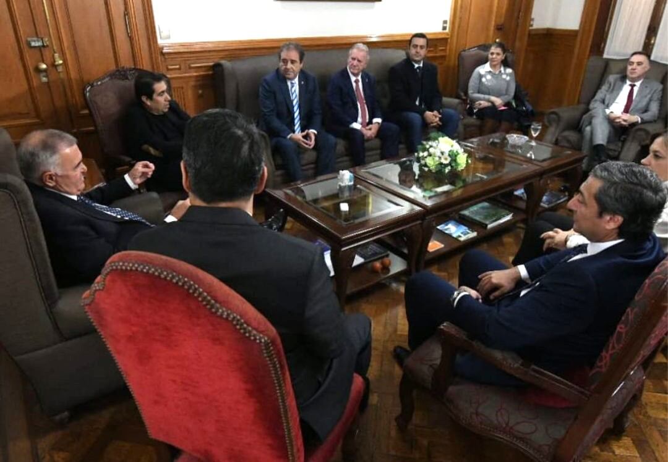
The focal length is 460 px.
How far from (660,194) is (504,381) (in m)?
0.64

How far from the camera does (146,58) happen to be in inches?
125

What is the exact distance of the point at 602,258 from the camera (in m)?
1.17

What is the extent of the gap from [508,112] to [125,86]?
10.2ft

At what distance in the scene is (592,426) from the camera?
1117 mm

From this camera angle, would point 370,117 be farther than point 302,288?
Yes

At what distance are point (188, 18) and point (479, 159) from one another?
228 centimetres

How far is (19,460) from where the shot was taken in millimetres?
1426

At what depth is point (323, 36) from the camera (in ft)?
12.9

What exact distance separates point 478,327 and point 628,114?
3238 mm

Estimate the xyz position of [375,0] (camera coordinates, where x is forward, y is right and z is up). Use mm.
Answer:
(4074, 373, 2067)

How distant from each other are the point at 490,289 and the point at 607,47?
4722 mm

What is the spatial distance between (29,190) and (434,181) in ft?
6.26

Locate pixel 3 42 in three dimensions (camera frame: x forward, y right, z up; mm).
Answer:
(2688, -1951, 1115)

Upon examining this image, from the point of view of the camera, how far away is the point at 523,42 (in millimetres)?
5203

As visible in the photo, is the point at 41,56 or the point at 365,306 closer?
the point at 365,306

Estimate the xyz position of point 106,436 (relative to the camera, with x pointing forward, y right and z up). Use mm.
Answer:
(1579, -788, -715)

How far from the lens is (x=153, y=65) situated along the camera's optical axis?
3.22 metres

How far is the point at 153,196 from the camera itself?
2.16m

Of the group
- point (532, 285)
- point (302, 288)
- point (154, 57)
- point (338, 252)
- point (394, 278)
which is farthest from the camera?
point (154, 57)

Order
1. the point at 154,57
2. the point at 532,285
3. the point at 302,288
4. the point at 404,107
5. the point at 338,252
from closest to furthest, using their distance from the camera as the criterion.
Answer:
the point at 302,288 → the point at 532,285 → the point at 338,252 → the point at 154,57 → the point at 404,107

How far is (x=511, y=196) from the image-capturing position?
3115 mm
